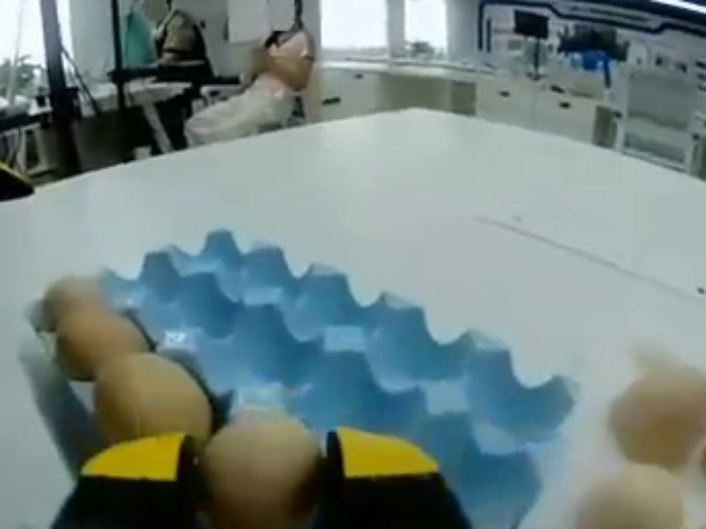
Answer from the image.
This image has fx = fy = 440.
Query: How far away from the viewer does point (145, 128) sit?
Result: ~185 centimeters
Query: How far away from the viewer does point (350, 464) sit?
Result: ~10 centimeters
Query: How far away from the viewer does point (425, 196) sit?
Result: ~46 centimeters
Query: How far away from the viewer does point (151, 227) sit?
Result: ~36 centimeters
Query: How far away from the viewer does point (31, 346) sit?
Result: ~20 centimeters
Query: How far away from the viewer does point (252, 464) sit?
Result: ~10 centimeters
